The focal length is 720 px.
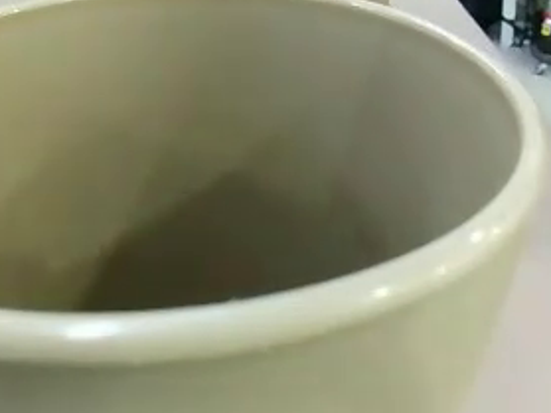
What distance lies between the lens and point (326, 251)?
11.5cm

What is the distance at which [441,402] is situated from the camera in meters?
0.065

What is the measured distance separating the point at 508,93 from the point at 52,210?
0.073 metres

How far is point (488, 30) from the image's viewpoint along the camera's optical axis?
304.3cm

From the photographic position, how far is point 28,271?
0.113 meters

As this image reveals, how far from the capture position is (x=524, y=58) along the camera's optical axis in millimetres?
2837

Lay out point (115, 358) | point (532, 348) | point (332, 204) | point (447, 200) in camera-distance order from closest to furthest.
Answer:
1. point (115, 358)
2. point (447, 200)
3. point (332, 204)
4. point (532, 348)

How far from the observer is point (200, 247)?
4.88 inches

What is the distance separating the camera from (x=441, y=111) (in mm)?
91

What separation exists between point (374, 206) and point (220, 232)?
0.030 m

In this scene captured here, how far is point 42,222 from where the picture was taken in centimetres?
11.2

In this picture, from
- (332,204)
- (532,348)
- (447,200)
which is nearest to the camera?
(447,200)

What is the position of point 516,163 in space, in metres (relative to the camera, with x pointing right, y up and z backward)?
(0.024, 0.005, -0.069)

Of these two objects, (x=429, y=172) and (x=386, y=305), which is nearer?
(x=386, y=305)

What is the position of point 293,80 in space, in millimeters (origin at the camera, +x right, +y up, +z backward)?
(3, 19, -108)

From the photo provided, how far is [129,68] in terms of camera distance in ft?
0.358

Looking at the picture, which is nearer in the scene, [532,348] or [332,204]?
[332,204]

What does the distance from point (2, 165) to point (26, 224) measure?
0.037 feet

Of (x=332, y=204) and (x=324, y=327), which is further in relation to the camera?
(x=332, y=204)

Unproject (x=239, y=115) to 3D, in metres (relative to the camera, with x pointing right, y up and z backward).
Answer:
(-0.005, 0.014, -0.113)

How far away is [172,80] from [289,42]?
19 millimetres
